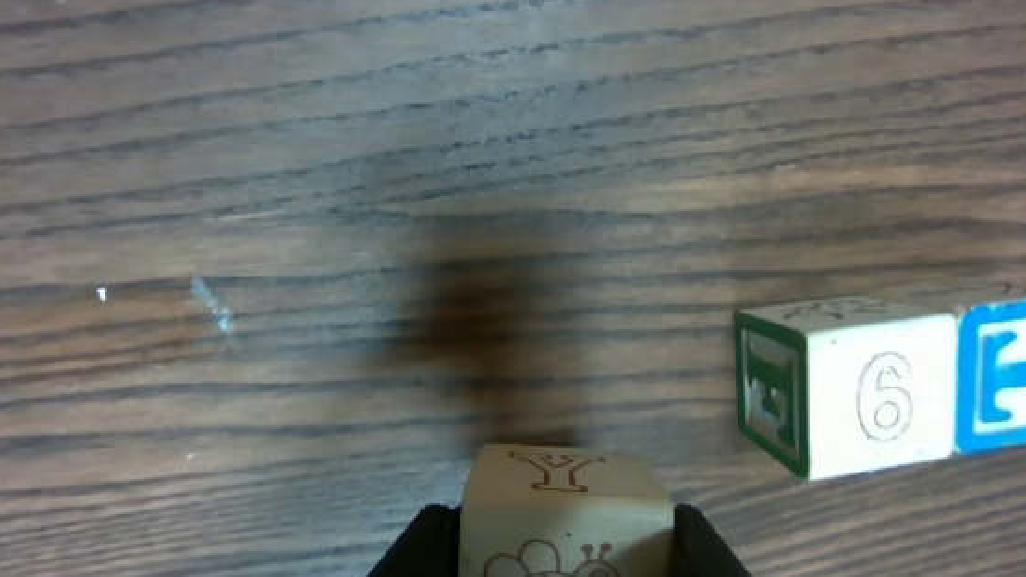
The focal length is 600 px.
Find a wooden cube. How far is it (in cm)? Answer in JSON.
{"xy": [566, 507], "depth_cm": 8.3}
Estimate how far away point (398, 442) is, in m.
0.132
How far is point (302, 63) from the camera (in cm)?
11.7
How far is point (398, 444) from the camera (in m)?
0.132
